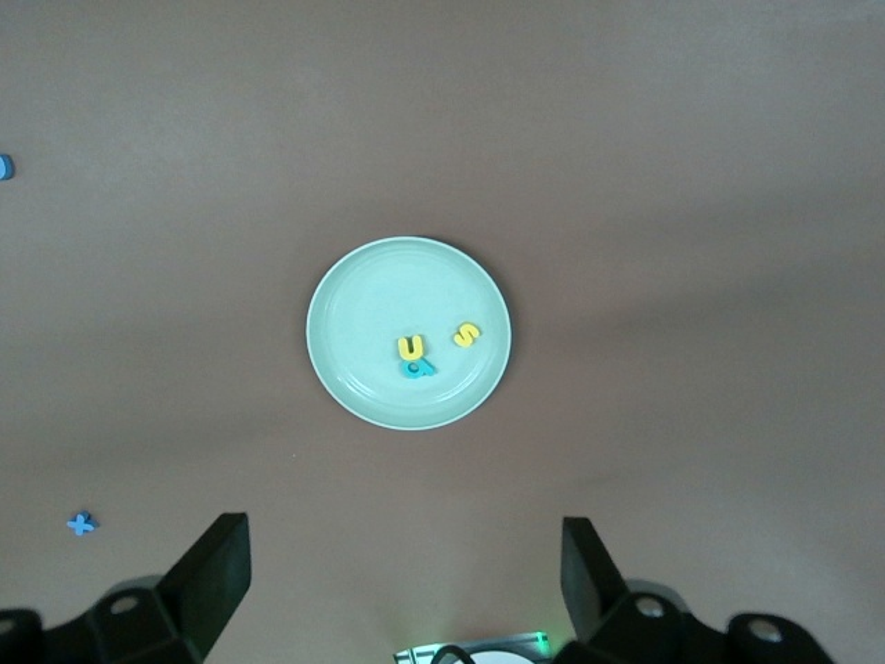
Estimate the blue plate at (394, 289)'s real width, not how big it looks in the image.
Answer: 0.197 m
